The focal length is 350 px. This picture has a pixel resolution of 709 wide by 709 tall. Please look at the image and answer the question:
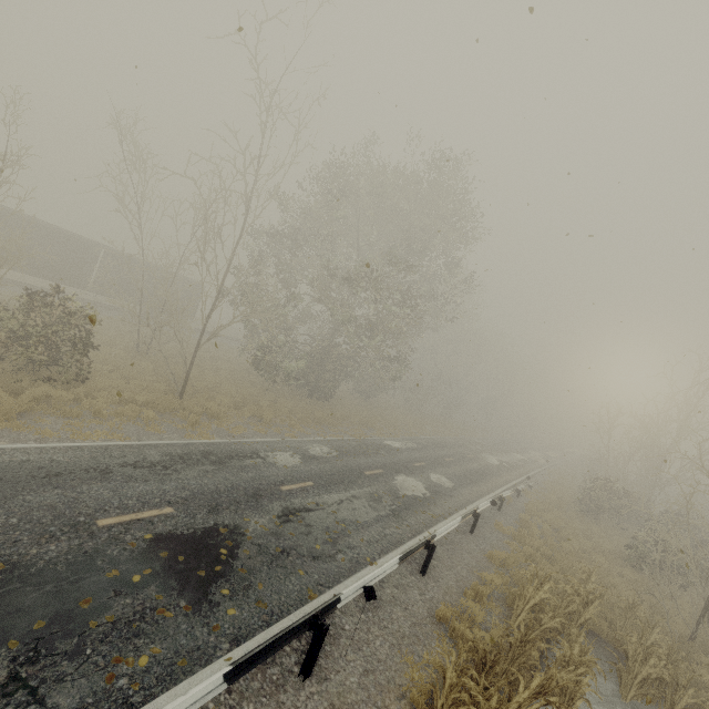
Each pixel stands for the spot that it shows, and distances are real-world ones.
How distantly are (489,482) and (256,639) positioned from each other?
19.6 meters

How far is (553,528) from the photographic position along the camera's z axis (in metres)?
18.7

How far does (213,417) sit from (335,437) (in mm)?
6766

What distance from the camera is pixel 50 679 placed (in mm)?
4332

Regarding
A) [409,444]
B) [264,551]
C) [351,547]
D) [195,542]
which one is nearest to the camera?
[195,542]

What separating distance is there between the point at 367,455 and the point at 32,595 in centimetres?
1394

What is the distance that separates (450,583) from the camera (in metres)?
10.1

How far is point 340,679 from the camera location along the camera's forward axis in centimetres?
599

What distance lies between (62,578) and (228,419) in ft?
35.6

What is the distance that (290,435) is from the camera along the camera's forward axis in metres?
17.0

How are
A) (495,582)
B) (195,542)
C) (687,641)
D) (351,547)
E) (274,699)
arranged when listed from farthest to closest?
(687,641), (495,582), (351,547), (195,542), (274,699)

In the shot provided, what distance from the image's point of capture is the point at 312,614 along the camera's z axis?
19.0 ft

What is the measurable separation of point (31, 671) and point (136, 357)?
19.0m

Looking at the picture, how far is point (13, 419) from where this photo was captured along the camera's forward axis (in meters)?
9.76

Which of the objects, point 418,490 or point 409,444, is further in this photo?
point 409,444

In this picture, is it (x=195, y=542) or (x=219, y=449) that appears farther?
(x=219, y=449)

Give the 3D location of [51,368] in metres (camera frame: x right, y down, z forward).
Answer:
(-11.35, 0.52, 13.28)

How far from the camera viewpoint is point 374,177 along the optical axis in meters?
21.4

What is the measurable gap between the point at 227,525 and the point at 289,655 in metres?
3.20

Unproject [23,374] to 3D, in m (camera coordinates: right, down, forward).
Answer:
(-11.03, 0.68, 11.83)

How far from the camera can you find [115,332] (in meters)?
23.9

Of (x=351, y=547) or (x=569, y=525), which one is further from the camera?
(x=569, y=525)
